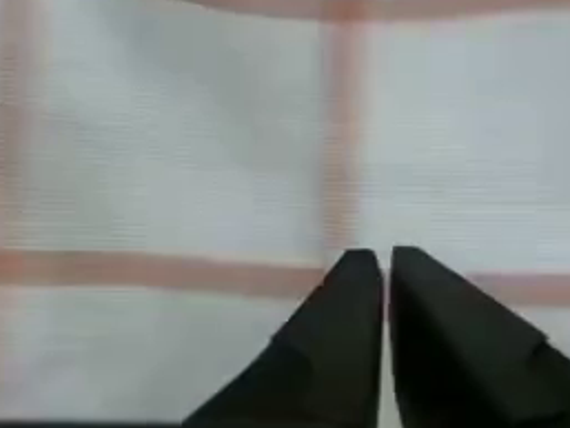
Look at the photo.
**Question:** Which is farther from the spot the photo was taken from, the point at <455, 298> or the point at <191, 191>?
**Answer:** The point at <191, 191>

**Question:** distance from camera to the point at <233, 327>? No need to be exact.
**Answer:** 17 centimeters

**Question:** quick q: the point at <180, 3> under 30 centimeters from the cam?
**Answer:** Yes

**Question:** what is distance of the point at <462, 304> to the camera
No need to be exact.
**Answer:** 8 centimeters

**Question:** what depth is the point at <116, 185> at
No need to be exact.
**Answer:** 18 centimeters

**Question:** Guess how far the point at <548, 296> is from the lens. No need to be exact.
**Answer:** 16 centimeters

